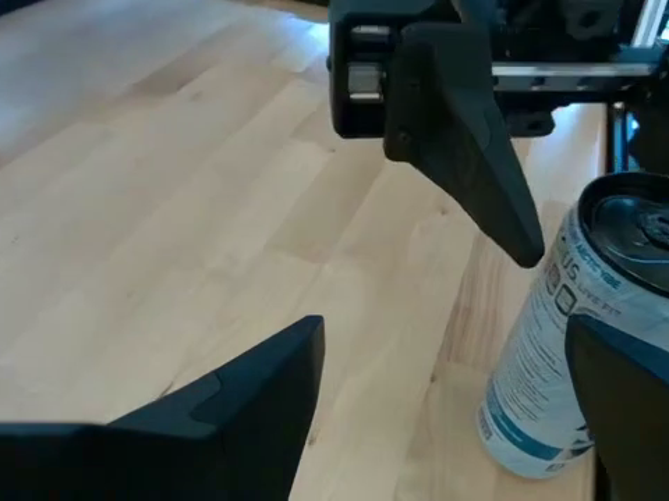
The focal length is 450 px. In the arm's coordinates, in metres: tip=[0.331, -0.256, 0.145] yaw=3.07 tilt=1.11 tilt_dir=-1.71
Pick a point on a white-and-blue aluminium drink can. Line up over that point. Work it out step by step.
White-and-blue aluminium drink can: pixel (538, 365)
Going straight down, the gripper lands: below the picture
Offset right in the picture ≈ 0.050 m
Offset up in the picture ≈ 0.027 m
Picture right, in the arm's axes = (cos(yaw), sin(yaw)) = (cos(3.07), sin(3.07)) = (-0.997, 0.072)
Picture up, in the arm's axes = (-sin(yaw), cos(yaw)) = (-0.072, -0.997)
Move = offset right × picture right + offset up × picture up = 0.050 × (-0.997, 0.072) + 0.027 × (-0.072, -0.997) = (-0.052, -0.023) m
Goal = tip + move = (0.331, -0.256) + (-0.052, -0.023) = (0.279, -0.279) m
Length of the move = √((-0.052)² + (-0.023)²) = 0.057 m
Lined up to begin with (within 0.02 m)? 0.057 ≥ 0.02, so no
